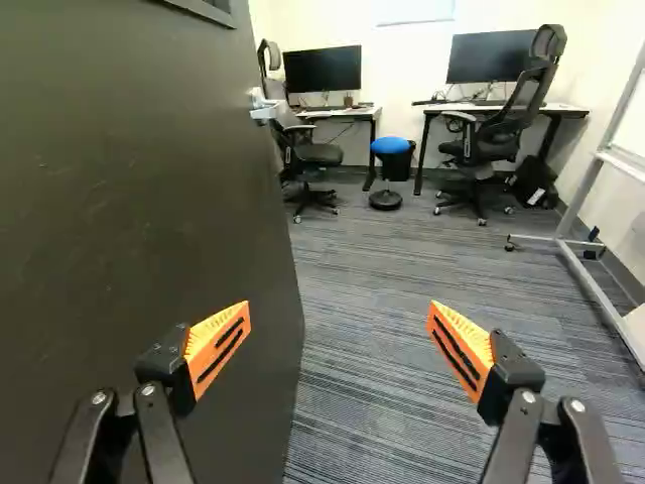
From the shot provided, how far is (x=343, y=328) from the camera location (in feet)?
4.056

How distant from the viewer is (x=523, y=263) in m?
1.538

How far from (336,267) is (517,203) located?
1.875m

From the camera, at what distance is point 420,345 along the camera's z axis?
113.4 cm

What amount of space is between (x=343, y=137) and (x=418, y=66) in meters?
1.033

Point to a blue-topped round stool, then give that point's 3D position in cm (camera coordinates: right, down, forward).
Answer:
[388,146], at (45.8, -84.9, 192.3)

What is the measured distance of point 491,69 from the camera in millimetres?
2052

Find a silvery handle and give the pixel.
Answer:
(263, 110)

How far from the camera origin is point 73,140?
18.6cm

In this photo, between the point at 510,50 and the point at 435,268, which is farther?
the point at 510,50

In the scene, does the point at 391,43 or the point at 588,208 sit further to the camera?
the point at 391,43

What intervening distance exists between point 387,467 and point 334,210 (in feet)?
5.954

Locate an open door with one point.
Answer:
(152, 202)

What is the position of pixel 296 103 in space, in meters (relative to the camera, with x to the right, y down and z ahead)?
(-0.410, -1.768, 2.838)

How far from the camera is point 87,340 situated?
0.647ft

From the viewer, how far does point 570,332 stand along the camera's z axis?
113.1cm

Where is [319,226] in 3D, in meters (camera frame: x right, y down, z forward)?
(-0.098, -0.227, 2.077)

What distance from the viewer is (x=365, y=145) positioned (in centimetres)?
293.5

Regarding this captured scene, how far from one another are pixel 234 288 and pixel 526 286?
1.614 meters
